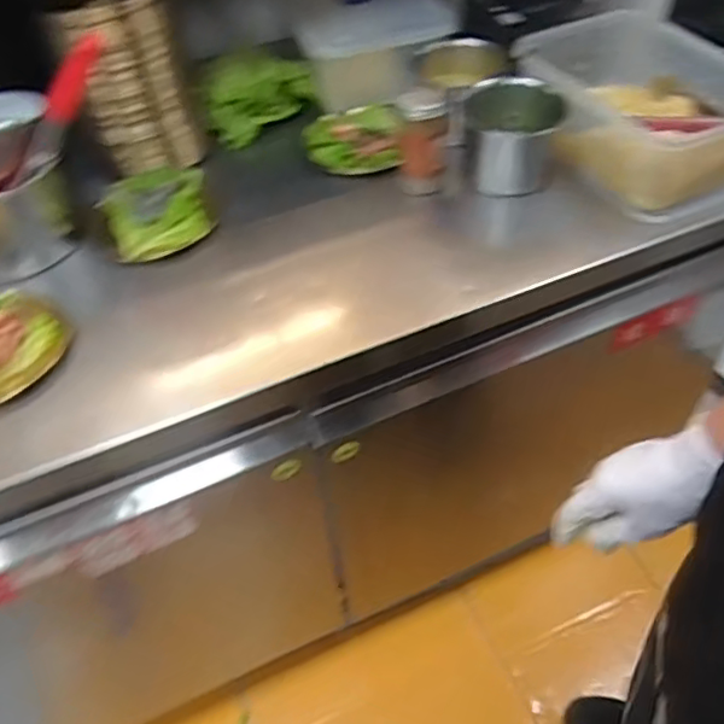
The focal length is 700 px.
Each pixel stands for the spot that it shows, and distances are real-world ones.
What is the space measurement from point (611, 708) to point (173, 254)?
3.481 feet

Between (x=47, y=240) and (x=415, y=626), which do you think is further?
(x=415, y=626)

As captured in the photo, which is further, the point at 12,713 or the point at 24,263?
the point at 12,713

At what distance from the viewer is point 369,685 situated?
4.351 ft

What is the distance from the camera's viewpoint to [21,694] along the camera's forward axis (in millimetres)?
1169

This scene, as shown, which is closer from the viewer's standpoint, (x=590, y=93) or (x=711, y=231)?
(x=711, y=231)

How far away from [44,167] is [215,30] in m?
0.531

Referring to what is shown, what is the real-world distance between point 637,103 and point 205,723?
124.1cm

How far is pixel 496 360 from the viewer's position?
874 mm

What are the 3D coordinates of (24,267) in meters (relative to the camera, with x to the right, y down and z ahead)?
(-0.421, -0.118, 0.870)

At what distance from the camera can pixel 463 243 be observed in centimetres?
87.7

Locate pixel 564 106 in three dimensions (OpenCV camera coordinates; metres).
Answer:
(0.263, -0.332, 0.907)

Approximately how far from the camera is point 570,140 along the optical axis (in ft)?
3.007

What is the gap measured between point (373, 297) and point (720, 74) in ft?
1.927

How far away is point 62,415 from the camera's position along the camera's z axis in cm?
76.3

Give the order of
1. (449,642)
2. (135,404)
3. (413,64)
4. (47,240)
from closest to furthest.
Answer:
(135,404) → (47,240) → (413,64) → (449,642)

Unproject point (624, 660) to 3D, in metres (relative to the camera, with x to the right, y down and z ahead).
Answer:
(0.495, 0.563, 1.313)

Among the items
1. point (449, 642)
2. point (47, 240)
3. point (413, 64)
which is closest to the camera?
point (47, 240)

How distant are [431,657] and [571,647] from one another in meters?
0.268

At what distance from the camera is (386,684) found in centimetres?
132.8

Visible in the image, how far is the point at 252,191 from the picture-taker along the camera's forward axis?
0.961 m

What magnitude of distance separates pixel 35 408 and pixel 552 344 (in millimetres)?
622

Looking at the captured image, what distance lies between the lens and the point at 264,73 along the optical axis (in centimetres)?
104.8
